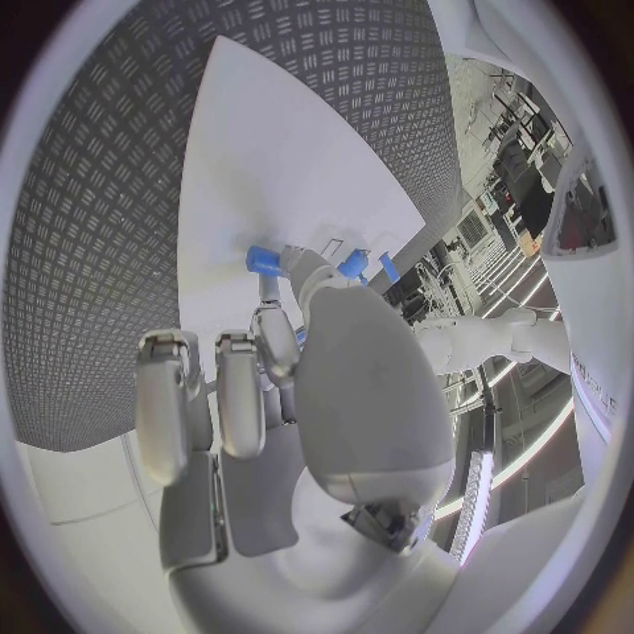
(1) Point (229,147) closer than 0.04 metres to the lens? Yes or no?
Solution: No
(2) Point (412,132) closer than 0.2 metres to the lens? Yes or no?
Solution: Yes
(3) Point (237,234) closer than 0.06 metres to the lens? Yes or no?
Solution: No
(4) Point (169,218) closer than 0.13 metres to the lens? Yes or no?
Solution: Yes
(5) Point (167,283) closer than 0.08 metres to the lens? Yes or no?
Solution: No
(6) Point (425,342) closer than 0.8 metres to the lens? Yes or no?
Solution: Yes
